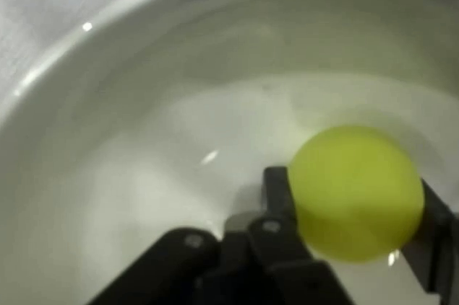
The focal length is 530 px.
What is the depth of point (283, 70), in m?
0.158
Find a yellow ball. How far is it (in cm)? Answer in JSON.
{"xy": [355, 183], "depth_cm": 15.0}
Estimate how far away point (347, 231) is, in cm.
15.0
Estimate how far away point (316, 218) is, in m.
0.151
